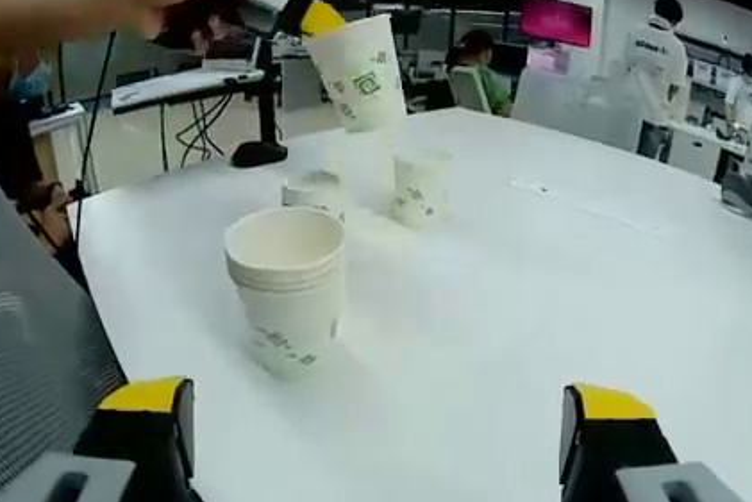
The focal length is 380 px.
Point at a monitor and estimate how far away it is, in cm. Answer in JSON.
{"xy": [549, 18], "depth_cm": 249.5}
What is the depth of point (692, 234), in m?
0.454
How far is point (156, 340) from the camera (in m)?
0.248
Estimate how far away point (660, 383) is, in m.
0.211
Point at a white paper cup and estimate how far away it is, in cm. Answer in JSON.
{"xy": [356, 58], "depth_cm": 25.9}
